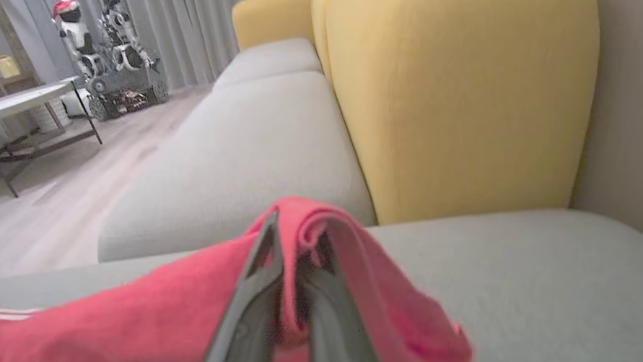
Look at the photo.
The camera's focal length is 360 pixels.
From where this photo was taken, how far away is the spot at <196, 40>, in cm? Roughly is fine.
355 centimeters.
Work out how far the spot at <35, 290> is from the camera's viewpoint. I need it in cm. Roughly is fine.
49 centimeters.
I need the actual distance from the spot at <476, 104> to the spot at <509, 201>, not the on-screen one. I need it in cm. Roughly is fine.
18 centimeters.
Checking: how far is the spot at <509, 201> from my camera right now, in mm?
589 millimeters.
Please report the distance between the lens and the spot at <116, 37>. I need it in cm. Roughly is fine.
306 centimeters.
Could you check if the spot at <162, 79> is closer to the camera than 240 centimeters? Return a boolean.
False
